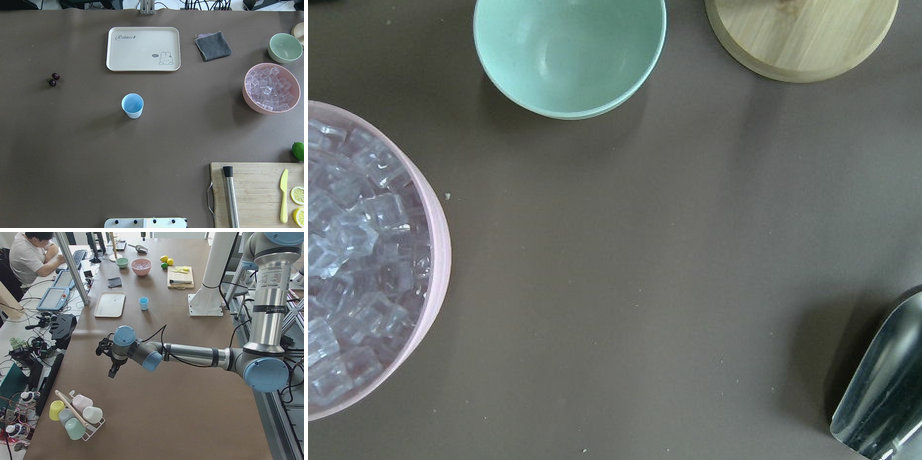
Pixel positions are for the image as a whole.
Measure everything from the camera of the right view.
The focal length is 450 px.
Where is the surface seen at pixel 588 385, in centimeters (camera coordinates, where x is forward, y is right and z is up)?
(35.6, -2.1, -12.3)

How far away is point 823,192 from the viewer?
0.354m

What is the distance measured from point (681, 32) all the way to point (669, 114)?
0.224ft

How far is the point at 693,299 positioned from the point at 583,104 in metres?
0.176

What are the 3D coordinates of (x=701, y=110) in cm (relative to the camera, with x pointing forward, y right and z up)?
(36.2, 7.0, 9.6)

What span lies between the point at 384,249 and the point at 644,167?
0.662 feet

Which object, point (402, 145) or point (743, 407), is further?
point (402, 145)

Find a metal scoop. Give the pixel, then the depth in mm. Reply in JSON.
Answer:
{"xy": [888, 394], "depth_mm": 330}

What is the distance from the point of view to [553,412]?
0.357 metres

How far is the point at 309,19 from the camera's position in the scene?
1.254 ft

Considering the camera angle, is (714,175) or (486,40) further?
(714,175)

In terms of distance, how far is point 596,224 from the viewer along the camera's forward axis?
0.362 meters

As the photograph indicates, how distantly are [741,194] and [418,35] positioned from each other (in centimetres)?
29.7

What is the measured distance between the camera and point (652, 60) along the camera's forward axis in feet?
1.006

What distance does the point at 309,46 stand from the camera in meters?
0.381

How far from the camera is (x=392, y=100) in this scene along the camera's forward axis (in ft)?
1.231

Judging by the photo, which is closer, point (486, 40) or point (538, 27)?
point (486, 40)

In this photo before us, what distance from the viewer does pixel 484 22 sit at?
1.052 ft
